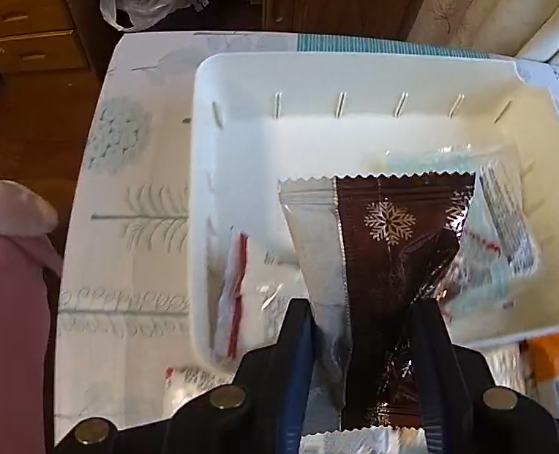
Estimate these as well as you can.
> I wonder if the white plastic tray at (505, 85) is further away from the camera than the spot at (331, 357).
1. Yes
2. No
1. Yes
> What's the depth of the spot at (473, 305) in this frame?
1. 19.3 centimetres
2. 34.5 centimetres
2. 34.5 centimetres
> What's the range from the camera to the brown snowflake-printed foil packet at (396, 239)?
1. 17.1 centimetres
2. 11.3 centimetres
2. 11.3 centimetres
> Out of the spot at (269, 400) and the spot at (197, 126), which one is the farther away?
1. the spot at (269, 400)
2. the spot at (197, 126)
2. the spot at (197, 126)
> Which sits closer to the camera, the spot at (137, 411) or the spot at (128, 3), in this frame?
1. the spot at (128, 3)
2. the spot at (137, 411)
2. the spot at (137, 411)
